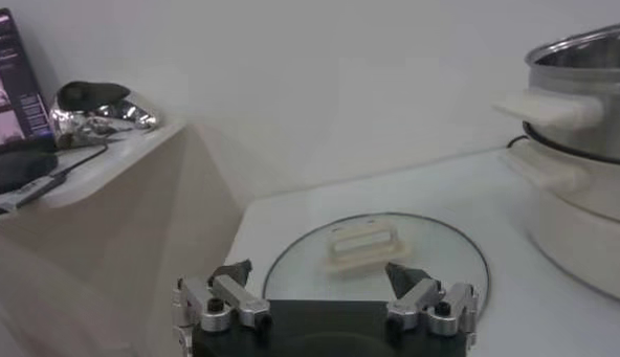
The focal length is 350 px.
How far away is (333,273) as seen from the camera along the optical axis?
0.465 meters

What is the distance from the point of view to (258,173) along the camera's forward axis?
0.736 m

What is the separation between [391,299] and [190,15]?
57.9 centimetres

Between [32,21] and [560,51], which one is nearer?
[560,51]

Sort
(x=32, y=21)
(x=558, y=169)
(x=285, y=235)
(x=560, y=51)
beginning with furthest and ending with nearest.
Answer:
(x=32, y=21) → (x=285, y=235) → (x=560, y=51) → (x=558, y=169)

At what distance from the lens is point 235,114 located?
27.10 inches

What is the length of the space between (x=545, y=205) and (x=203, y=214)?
0.647 m

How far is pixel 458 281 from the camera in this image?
15.84 inches

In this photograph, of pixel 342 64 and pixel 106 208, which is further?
pixel 106 208

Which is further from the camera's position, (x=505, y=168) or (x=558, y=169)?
(x=505, y=168)

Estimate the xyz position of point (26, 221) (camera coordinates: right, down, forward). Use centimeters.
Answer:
(-68.0, 10.3, 80.9)

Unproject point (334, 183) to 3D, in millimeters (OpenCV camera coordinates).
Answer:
(52, 11, 727)

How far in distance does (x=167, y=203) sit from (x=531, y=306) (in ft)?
2.300

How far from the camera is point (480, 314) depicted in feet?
1.163

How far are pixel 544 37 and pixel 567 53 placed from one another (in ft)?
0.861

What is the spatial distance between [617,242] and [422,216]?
0.845 ft

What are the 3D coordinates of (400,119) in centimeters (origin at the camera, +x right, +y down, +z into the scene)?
(17.7, -11.4, 67.6)

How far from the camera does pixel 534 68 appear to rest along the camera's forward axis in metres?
0.337

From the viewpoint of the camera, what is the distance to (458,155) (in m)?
0.697

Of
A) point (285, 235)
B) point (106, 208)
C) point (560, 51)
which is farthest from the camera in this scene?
point (106, 208)

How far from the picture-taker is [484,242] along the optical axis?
45.2 centimetres

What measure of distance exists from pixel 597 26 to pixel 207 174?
77.1 centimetres

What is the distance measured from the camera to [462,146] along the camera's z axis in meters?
0.690
